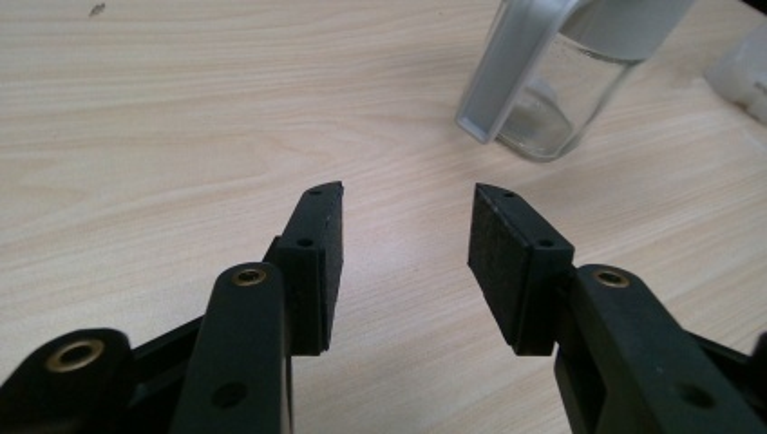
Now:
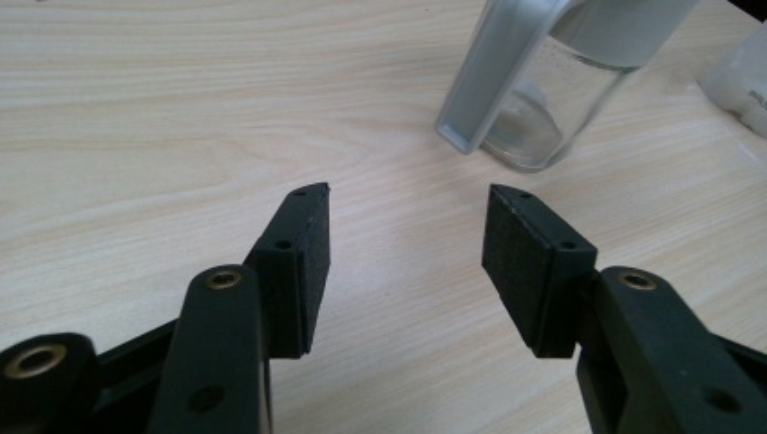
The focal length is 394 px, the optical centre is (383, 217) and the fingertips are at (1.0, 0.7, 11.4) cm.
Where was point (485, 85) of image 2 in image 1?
[501, 80]
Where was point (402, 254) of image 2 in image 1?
[427, 235]
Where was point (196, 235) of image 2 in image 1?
[243, 219]
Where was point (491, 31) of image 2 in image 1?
[506, 30]
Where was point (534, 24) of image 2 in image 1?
[546, 23]
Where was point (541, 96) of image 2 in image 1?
[551, 92]
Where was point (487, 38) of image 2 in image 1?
[503, 37]
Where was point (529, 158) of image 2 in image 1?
[542, 148]
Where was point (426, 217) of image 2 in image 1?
[448, 203]
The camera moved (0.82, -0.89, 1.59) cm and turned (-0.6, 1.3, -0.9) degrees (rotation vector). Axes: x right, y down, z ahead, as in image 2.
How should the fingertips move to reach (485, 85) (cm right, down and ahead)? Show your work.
Match in image 1: (501, 80)
Lens distortion: small
With the camera's turn undone = (501, 80) rotated by (0.6, -1.3, 0.9) degrees = (494, 78)
Disparity in x = 494 - 485 = 9 px, too small to triangulate
Estimated depth: about 15.6 cm
Right of the camera = (x - centre x) * depth / focal length = (485 - 383) * 15.6 / 394 = 4.0 cm
Down from the camera = (y - centre y) * depth / focal length = (85 - 217) * 15.6 / 394 = -5.2 cm
Offset = (right, down, depth) - fingertips = (4.0, -5.2, 15.6) - (1.0, 0.7, 11.4) = (3.0, -5.9, 4.2) cm
Would the fingertips close on that exact spot? no
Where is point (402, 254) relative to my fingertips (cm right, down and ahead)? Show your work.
Match in image 1: (427, 235)
Lens distortion: small
With the camera's turn undone = (427, 235) rotated by (0.6, -1.3, 0.9) degrees = (418, 231)
Disparity in y = 231 - 254 = -23 px
Pixels from centre = 231 - 217 = 14 px
Depth = (focal length * move down - pixels from centre * move ahead) / disparity = (394 * (-0.89) - 14 * 1.59) / (-23) = (-350.66 - 22.26) / (-23) = -372.92 / (-23) = 16.2 cm
Right of the camera = (x - centre x) * depth / focal length = (402 - 383) * 16.2 / 394 = 0.8 cm
Down from the camera = (y - centre y) * depth / focal length = (254 - 217) * 16.2 / 394 = 1.5 cm
Offset = (right, down, depth) - fingertips = (0.8, 1.5, 16.2) - (1.0, 0.7, 11.4) = (-0.2, 0.8, 4.8) cm
Would the fingertips close on that exact spot? no
